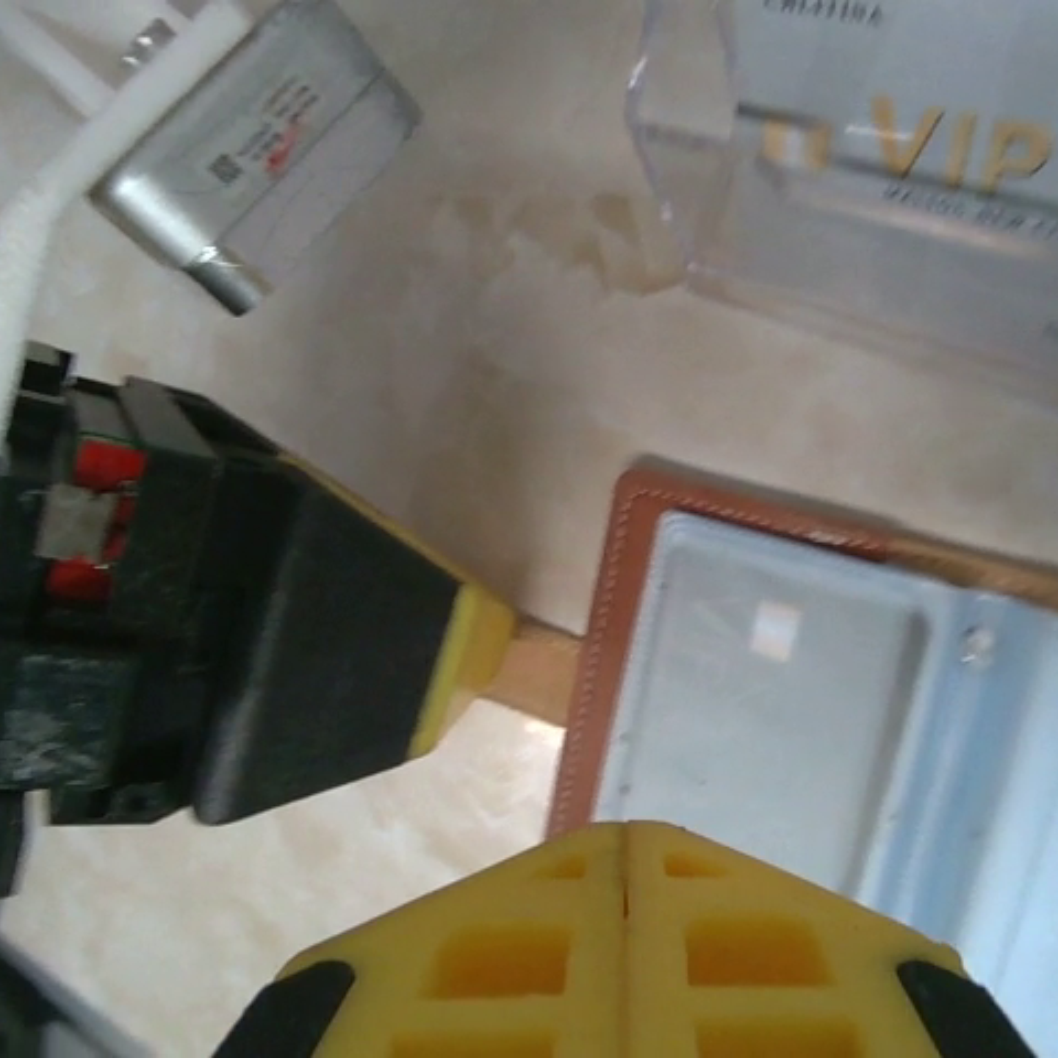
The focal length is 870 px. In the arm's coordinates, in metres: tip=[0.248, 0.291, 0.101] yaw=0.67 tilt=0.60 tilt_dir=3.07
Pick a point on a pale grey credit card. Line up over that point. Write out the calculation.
Pale grey credit card: at (1021, 168)
Spot straight below the gripper: (816, 700)
Offset right in the picture ≈ 0.035 m
Offset up in the picture ≈ 0.087 m
Picture right, in the arm's axes = (cos(yaw), sin(yaw)) = (cos(0.67), sin(0.67)) = (0.784, 0.621)
Picture up, in the arm's axes = (-sin(yaw), cos(yaw)) = (-0.621, 0.784)
Move = offset right * picture right + offset up * picture up = 0.035 * (0.784, 0.621) + 0.087 * (-0.621, 0.784) = (-0.027, 0.090) m
Target = tip + move = (0.248, 0.291) + (-0.027, 0.090) = (0.221, 0.381) m
Length of the move = sqrt((-0.027)^2 + 0.090^2) = 0.094 m
Already lined up (within 0.02 m)? 0.094 >= 0.02, so no
